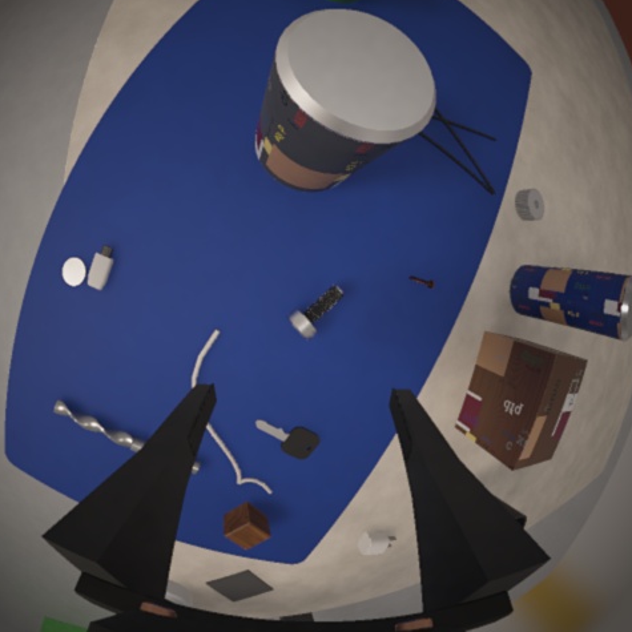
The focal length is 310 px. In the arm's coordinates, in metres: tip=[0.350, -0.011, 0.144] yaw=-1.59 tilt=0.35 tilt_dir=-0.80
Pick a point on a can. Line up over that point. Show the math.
Can: pixel (339, 99)
Going straight down, the gripper lands at: (266, 326)
Offset right in the image ≈ 0.014 m
Offset up in the image ≈ 0.110 m
Image right, in the arm's axes = (cos(yaw), sin(yaw)) = (cos(-1.59), sin(-1.59)) = (-0.019, -1.000)
Image up, in the arm's axes = (-sin(yaw), cos(yaw)) = (1.000, -0.019)
Move = offset right × image right + offset up × image up = 0.014 × (-0.019, -1.000) + 0.110 × (1.000, -0.019) = (0.110, -0.016) m
New position = tip + move = (0.350, -0.011) + (0.110, -0.016) = (0.460, -0.027) m
Distance to move = √(0.110² + (-0.016)²) = 0.111 m
Lined up to begin with (within 0.02 m)? 0.111 ≥ 0.02, so no
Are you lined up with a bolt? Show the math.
Bolt: pixel (314, 312)
Going straight down, the gripper lands at: (266, 326)
Offset right in the image ≈ 0.031 m
Offset up in the image ≈ 0.013 m
Image right, in the arm's axes = (cos(yaw), sin(yaw)) = (cos(-1.59), sin(-1.59)) = (-0.019, -1.000)
Image up, in the arm's axes = (-sin(yaw), cos(yaw)) = (1.000, -0.019)
Move = offset right × image right + offset up × image up = 0.031 × (-0.019, -1.000) + 0.013 × (1.000, -0.019) = (0.012, -0.031) m
New position = tip + move = (0.350, -0.011) + (0.012, -0.031) = (0.362, -0.042) m
Distance to move = √(0.012² + (-0.031)²) = 0.033 m
Lined up (within 0.02 m)? 0.033 ≥ 0.02, so no
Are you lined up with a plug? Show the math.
Plug: pixel (100, 268)
Going straight down, the gripper lands at: (266, 326)
Offset right in the image ≈ -0.117 m
Offset up in the image ≈ 0.044 m
Image right, in the arm's axes = (cos(yaw), sin(yaw)) = (cos(-1.59), sin(-1.59)) = (-0.019, -1.000)
Image up, in the arm's axes = (-sin(yaw), cos(yaw)) = (1.000, -0.019)
Move = offset right × image right + offset up × image up = -0.117 × (-0.019, -1.000) + 0.044 × (1.000, -0.019) = (0.046, 0.116) m
New position = tip + move = (0.350, -0.011) + (0.046, 0.116) = (0.396, 0.105) m
Distance to move = √(0.046² + 0.116²) = 0.125 m
Lined up (within 0.02 m)? 0.125 ≥ 0.02, so no
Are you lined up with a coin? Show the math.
Coin: pixel (75, 272)
Going straight down, the gripper lands at: (266, 326)
Offset right in the image ≈ -0.141 m
Offset up in the image ≈ 0.042 m
Image right, in the arm's axes = (cos(yaw), sin(yaw)) = (cos(-1.59), sin(-1.59)) = (-0.019, -1.000)
Image up, in the arm's axes = (-sin(yaw), cos(yaw)) = (1.000, -0.019)
Move = offset right × image right + offset up × image up = -0.141 × (-0.019, -1.000) + 0.042 × (1.000, -0.019) = (0.045, 0.140) m
New position = tip + move = (0.350, -0.011) + (0.045, 0.140) = (0.395, 0.129) m
Distance to move = √(0.045² + 0.140²) = 0.147 m
Lined up (within 0.02 m)? 0.147 ≥ 0.02, so no
